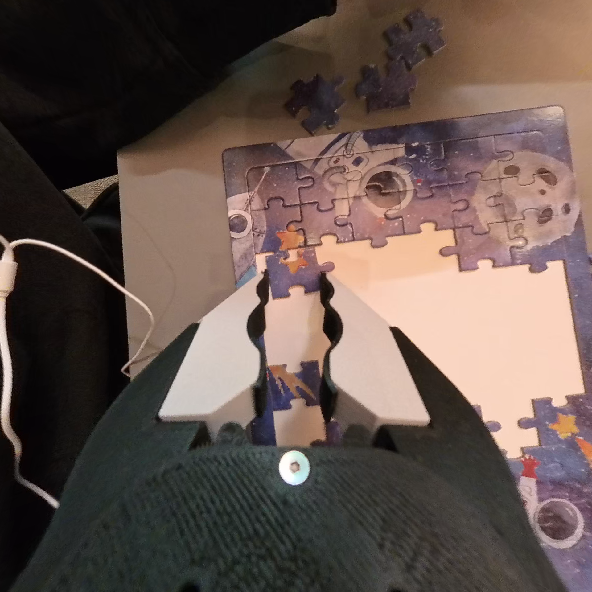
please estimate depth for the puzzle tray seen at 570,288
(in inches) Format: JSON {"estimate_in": 6.0}
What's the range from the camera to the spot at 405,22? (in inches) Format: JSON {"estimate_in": 6.3}
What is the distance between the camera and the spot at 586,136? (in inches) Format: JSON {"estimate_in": 6.1}
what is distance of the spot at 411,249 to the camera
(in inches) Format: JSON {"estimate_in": 6.1}
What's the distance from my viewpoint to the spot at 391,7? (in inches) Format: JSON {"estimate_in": 6.4}
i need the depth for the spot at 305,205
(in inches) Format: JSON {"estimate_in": 6.2}
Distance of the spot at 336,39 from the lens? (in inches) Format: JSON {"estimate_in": 6.4}
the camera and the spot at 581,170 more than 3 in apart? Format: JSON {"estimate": true}
